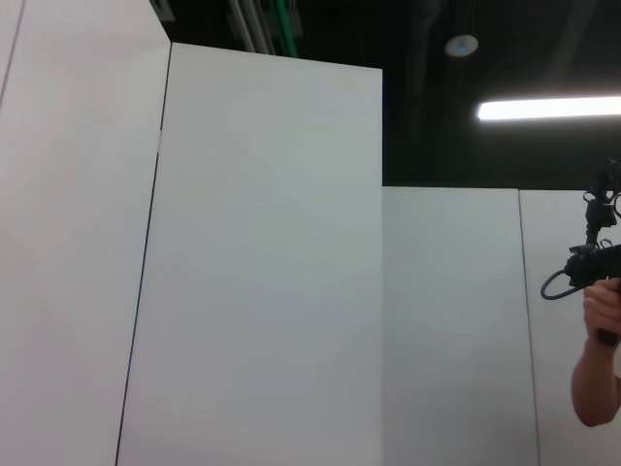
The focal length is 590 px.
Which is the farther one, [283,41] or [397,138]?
[397,138]

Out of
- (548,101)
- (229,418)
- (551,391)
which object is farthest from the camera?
(548,101)

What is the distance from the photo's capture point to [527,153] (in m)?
4.988

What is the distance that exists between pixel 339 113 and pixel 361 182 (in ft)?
0.449

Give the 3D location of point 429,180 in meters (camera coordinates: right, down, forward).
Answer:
(1.131, -0.509, 5.338)

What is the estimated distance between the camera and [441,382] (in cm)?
140.5

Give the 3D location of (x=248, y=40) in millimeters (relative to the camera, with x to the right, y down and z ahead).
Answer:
(-262, -934, 2828)

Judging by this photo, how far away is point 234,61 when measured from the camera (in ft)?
3.456

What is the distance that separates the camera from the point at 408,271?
152.2 centimetres

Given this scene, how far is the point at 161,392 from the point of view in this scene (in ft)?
2.854

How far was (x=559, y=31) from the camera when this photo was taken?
3.999 m

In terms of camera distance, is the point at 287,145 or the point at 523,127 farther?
the point at 523,127

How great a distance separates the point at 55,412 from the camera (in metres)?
0.712

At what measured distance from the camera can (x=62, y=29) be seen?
0.702m

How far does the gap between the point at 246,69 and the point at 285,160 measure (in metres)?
0.187

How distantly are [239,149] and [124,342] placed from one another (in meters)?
0.364

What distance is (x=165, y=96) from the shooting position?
100.3cm

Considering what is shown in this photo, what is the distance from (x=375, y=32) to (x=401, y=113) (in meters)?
0.936

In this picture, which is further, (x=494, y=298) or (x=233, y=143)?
(x=494, y=298)

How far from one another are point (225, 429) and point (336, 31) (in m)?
3.384

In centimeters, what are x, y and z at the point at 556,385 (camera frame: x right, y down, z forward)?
(58.5, 34.7, 138.3)

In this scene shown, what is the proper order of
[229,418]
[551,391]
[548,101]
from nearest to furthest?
[229,418] < [551,391] < [548,101]

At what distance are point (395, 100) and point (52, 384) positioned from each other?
4.115 meters
